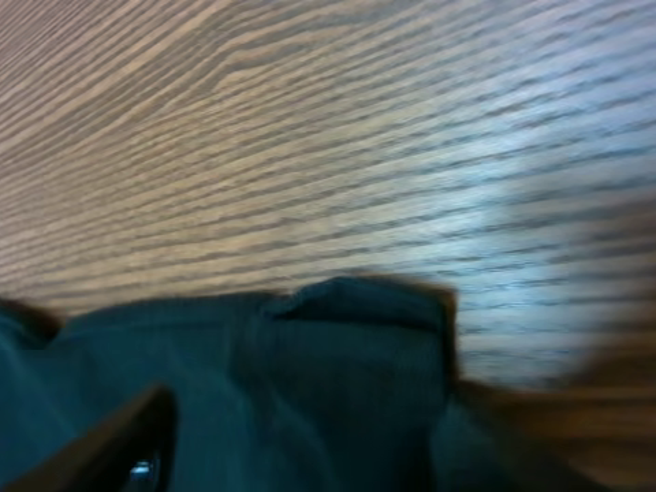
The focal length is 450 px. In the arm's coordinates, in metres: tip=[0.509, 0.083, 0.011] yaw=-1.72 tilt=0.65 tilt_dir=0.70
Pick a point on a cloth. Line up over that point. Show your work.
Cloth: pixel (304, 375)
Where the gripper would land: (336, 384)
Gap right in the picture ≈ -0.009 m
Gap up in the picture ≈ 0.001 m
Picture right, in the arm's axes = (cos(yaw), sin(yaw)) = (cos(-1.72), sin(-1.72)) = (-0.149, -0.989)
Picture up, in the arm's axes = (-sin(yaw), cos(yaw)) = (0.989, -0.149)
Move = gap right × picture right + gap up × picture up = -0.009 × (-0.149, -0.989) + 0.001 × (0.989, -0.149) = (0.002, 0.009) m
Target = tip + move = (0.509, 0.083) + (0.002, 0.009) = (0.511, 0.092) m
Length of the move = √(0.002² + 0.009²) = 0.009 m
Lined up already (within 0.02 m)? 0.009 < 0.02, so yes
